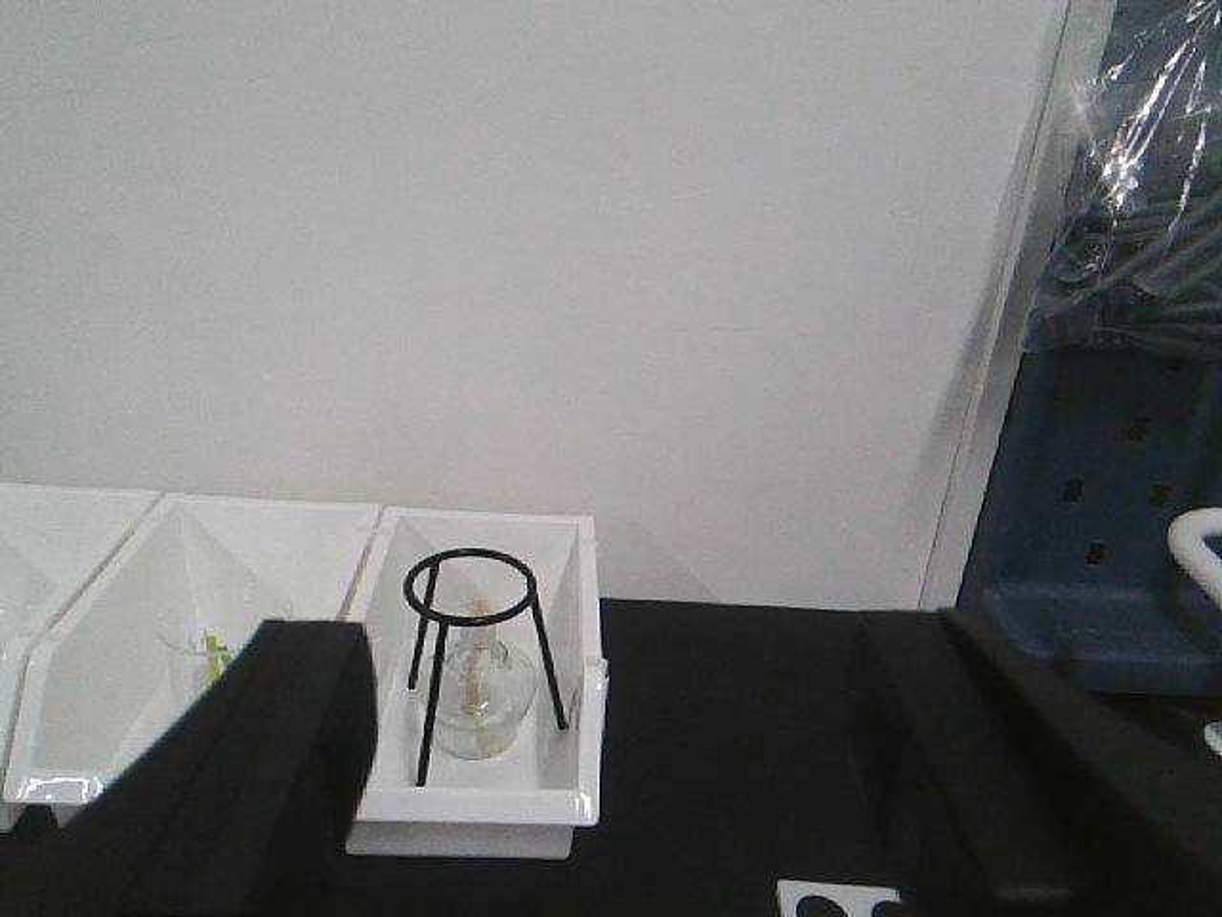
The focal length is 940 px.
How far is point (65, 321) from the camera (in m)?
0.70
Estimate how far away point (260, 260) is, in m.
0.68
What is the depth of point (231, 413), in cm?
73.0
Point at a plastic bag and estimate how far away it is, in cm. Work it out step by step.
Pixel: (1131, 277)
Edge pixels: (1122, 50), (1122, 346)
Span in the image = 346 − 50 = 296 px
Real span ≈ 19.1 cm
Depth = focal length × real span ÷ span in the image = 940 × 19.1 ÷ 296 = 60.7 cm
